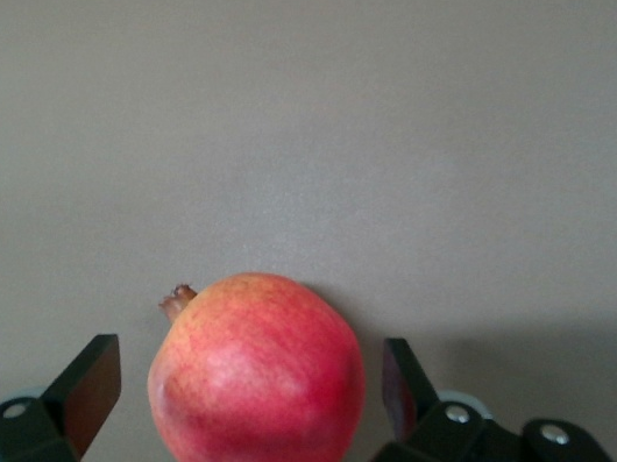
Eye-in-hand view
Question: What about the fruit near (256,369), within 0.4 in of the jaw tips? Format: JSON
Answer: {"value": false}

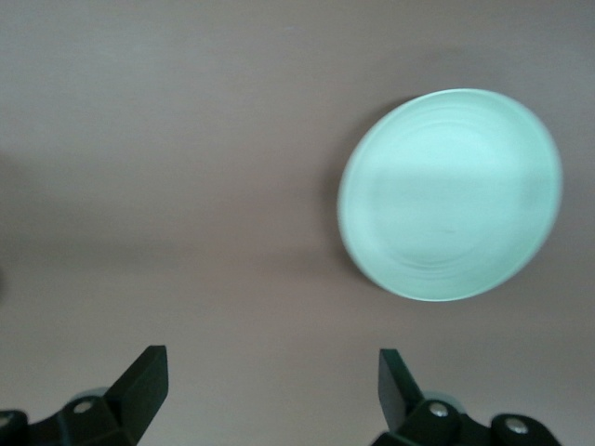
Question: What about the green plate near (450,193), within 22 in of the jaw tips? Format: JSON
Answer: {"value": true}

